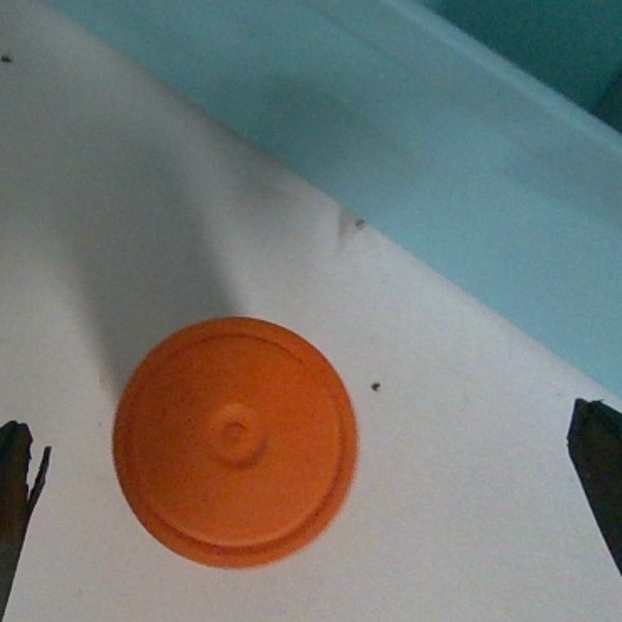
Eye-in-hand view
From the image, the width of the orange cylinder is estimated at 1.7 inches.
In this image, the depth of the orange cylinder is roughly 4.9 inches.
